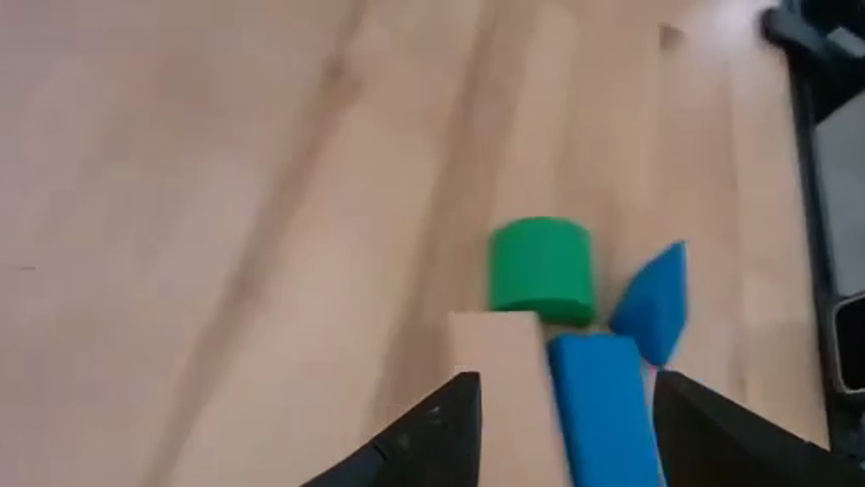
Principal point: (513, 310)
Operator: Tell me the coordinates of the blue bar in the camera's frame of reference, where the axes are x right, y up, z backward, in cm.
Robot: (2.9, -3.7, -16.7)
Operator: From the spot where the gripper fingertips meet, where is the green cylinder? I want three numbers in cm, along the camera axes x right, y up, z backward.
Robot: (0.0, 3.3, -6.8)
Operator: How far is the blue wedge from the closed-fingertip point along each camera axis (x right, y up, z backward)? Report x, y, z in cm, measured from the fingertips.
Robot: (4.0, 2.2, -8.1)
